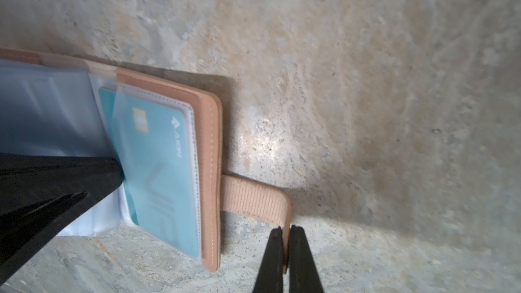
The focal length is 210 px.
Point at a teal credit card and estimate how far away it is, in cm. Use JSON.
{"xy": [147, 126], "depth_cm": 10.6}
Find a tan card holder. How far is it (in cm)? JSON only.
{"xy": [236, 195], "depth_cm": 11.2}
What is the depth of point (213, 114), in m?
0.10
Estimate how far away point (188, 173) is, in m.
0.11
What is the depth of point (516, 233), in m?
0.08
